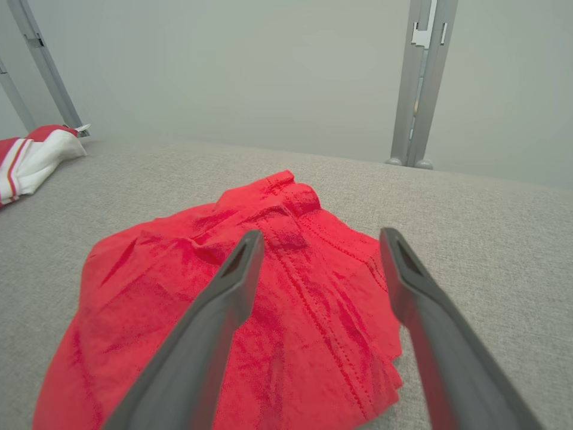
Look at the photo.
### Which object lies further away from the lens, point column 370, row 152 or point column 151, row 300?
point column 370, row 152

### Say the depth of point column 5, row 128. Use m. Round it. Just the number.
0.81

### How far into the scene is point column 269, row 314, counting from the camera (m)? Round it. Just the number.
0.16

